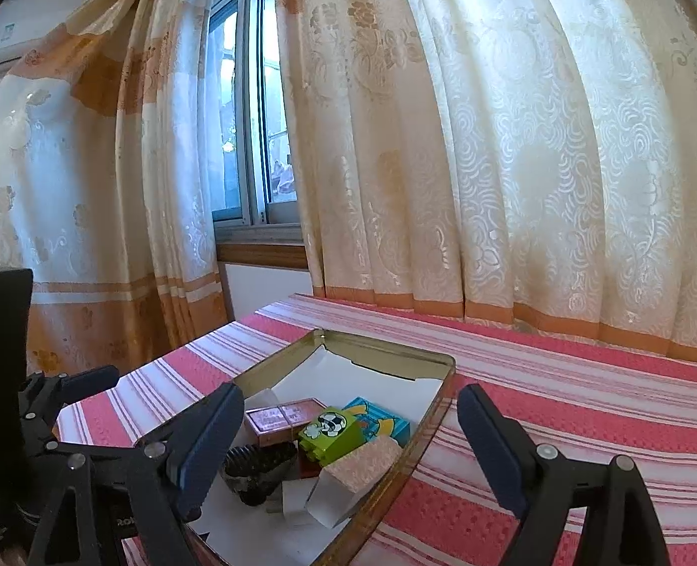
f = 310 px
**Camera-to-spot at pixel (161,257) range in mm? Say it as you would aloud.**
Nine hundred thirty-nine millimetres

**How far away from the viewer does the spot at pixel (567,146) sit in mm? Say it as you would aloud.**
Three hundred fourteen millimetres

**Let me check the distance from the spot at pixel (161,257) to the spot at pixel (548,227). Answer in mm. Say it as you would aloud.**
One thousand one hundred seven millimetres

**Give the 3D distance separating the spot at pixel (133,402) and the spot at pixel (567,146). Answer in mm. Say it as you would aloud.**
Seven hundred two millimetres

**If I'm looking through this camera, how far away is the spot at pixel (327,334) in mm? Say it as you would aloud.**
Four hundred ten millimetres

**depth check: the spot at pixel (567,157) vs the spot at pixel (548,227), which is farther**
The spot at pixel (548,227)

